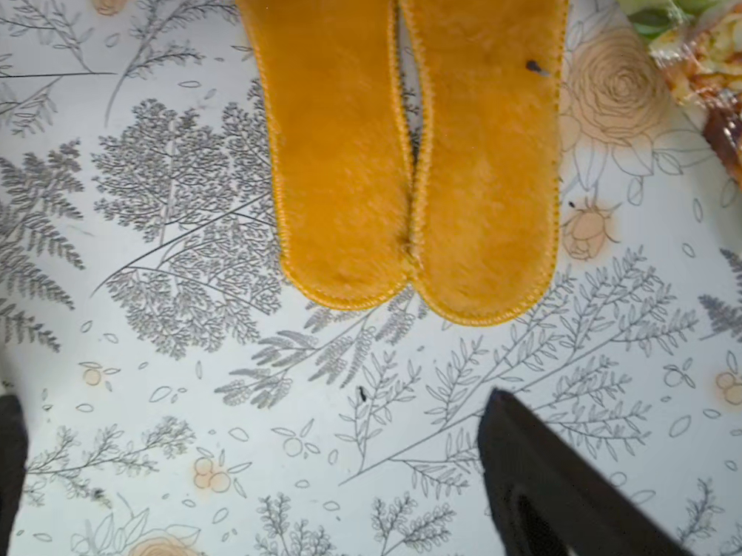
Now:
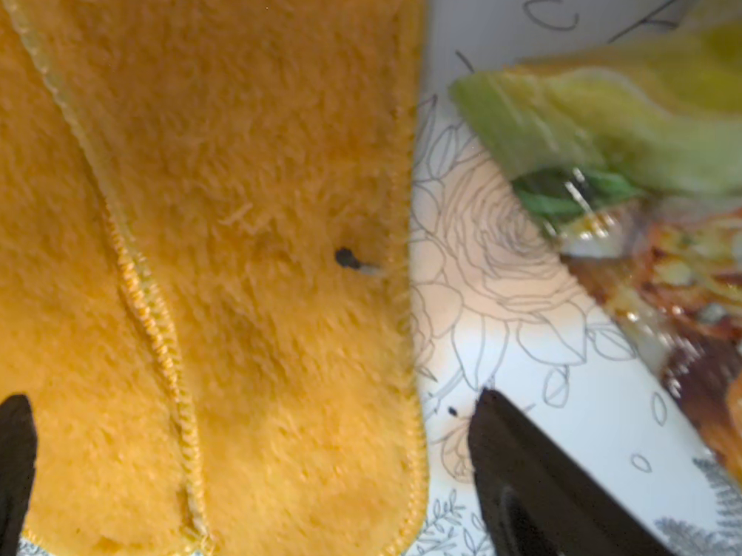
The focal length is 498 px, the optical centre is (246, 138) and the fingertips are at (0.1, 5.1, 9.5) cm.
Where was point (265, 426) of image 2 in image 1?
[474, 172]
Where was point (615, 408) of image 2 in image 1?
[671, 209]
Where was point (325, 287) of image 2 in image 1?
[518, 85]
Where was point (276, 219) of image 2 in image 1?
[495, 44]
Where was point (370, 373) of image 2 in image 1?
[537, 144]
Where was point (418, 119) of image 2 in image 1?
[562, 15]
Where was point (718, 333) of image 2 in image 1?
[729, 107]
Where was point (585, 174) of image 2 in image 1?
[663, 9]
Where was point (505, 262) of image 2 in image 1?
[607, 105]
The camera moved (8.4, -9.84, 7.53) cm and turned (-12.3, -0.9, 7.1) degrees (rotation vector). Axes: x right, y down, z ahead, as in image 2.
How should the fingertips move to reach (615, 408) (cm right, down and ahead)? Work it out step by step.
In image 1: (671, 209)
Lens distortion: small
Without the rotation = (671, 209) rotated by (12.3, 0.9, -7.1) degrees = (685, 48)
Disparity in y = 48 − 408 = -360 px
Pixels from centre = 48 − 138 = -90 px
Depth = (focal length × move down − pixels from centre × move ahead) / disparity = (498 × (-9.84) − (-90) × 7.53) / (-360) = (-4900.32 − (-677.7)) / (-360) = -4222.62 / (-360) = 11.7 cm
Right of the camera ≈ 8.7 cm
Down from the camera ≈ 5.9 cm
Offset = (right, down, depth) − fingertips = (8.7, 5.9, 11.7) − (0.1, 5.1, 9.5) = (8.6, 0.8, 2.2) cm
Between the fingers? no
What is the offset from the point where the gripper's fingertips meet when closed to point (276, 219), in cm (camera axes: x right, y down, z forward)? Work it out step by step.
In image 1: (495, 44)
Lens distortion: small
Without the rotation = (495, 44) rotated by (12.3, 0.9, -7.1) degrees = (502, -109)
Disparity in y = -109 − 219 = -328 px
Pixels from centre = -109 − 138 = -247 px
Depth = (focal length × move down − pixels from centre × move ahead) / disparity = (498 × (-9.84) − (-247) × 7.53) / (-328) = (-4900.32 − (-1859.91)) / (-328) = -3040.41 / (-328) = 9.3 cm
Right of the camera = (x − centre x) × depth / focal length = (276 − 246) × 9.3 / 498 = 0.6 cm
Down from the camera = (y − centre y) × depth / focal length = (219 − 138) × 9.3 / 498 = 1.5 cm
Offset = (right, down, depth) − fingertips = (0.6, 1.5, 9.3) − (0.1, 5.1, 9.5) = (0.5, -3.6, -0.2) cm
Between the fingers? no
